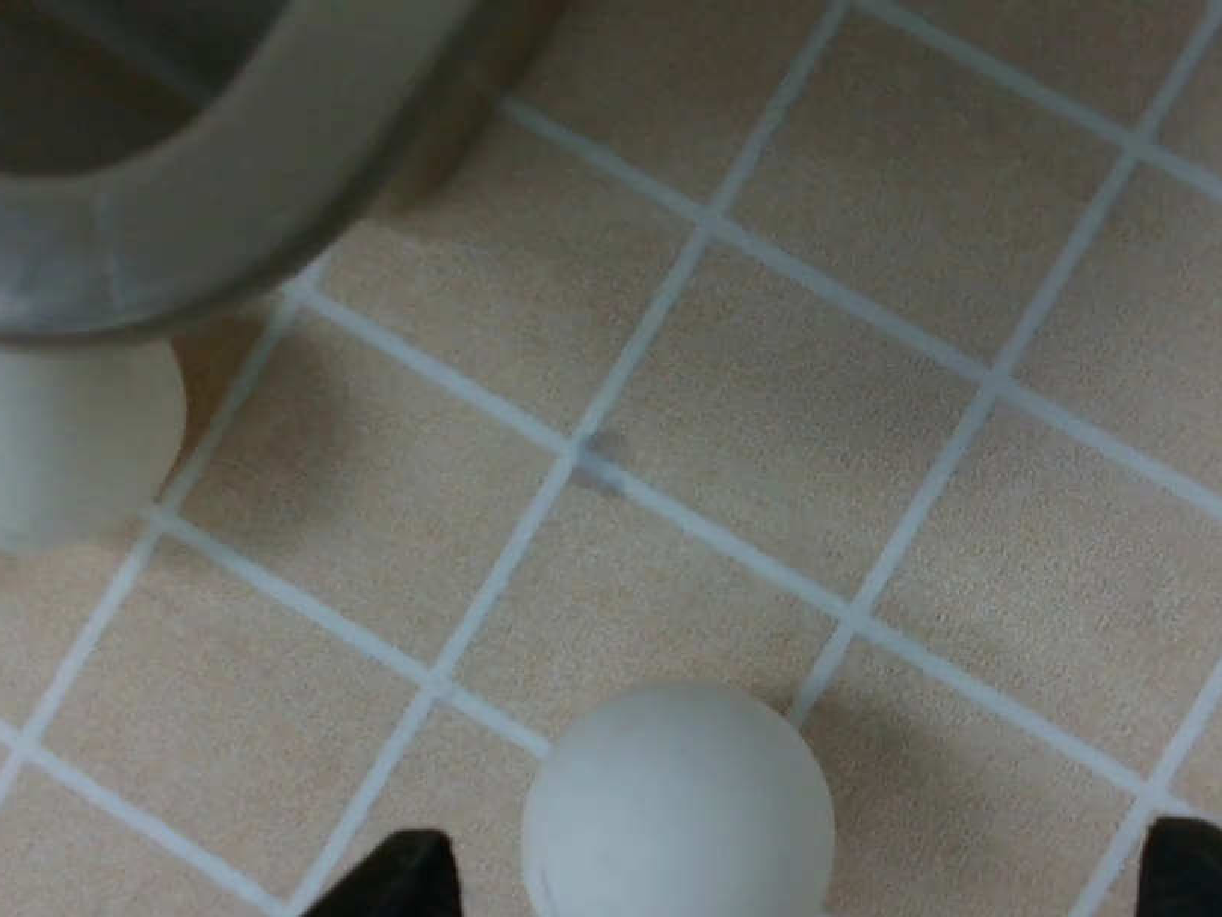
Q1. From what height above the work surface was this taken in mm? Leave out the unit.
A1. 197

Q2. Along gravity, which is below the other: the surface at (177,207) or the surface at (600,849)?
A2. surface at (600,849)

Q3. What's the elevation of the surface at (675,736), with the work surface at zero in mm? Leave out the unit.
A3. 31

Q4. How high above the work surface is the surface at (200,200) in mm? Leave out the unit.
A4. 91

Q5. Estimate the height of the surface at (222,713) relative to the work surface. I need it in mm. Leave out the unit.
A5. 0

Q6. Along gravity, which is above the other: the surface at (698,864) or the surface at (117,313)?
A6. surface at (117,313)

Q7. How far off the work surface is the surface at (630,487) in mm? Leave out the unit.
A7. 0

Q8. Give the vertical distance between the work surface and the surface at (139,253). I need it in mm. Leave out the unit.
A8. 91

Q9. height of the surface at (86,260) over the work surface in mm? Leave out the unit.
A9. 90

